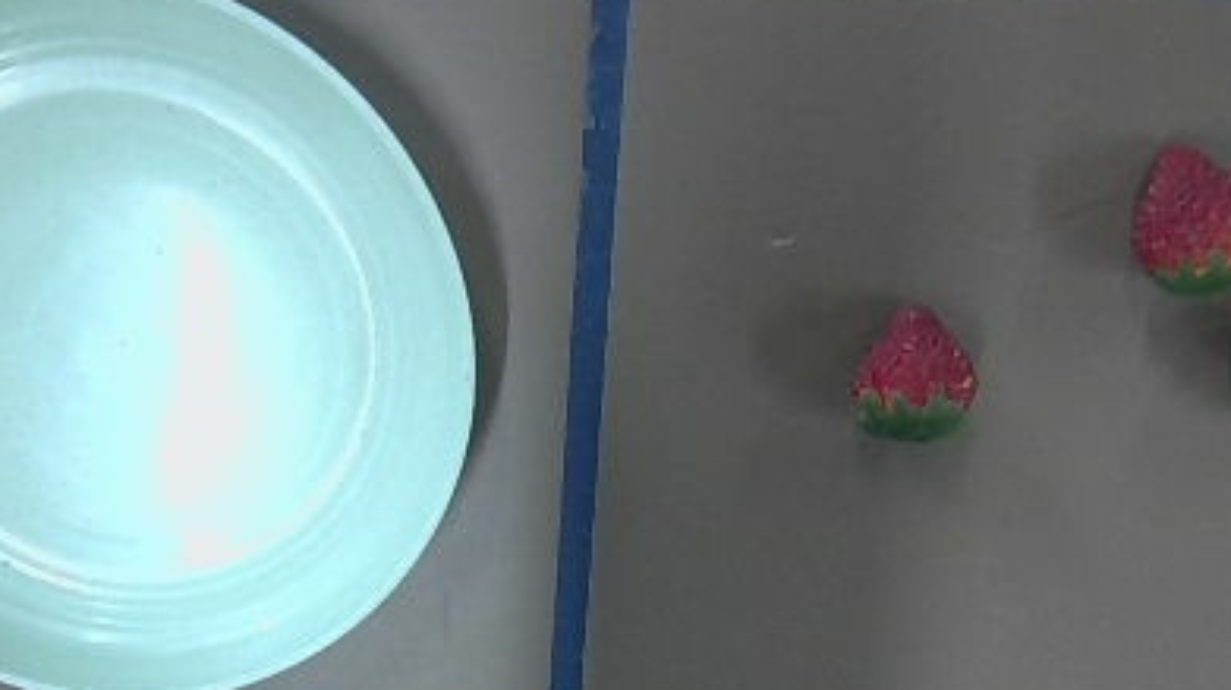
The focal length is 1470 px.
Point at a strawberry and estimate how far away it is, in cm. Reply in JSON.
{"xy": [1197, 218], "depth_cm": 37.5}
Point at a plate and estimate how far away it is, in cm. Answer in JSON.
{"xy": [99, 341], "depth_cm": 40.6}
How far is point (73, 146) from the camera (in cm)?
38.8
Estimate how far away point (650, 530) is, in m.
0.430
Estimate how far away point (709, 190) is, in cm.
39.8
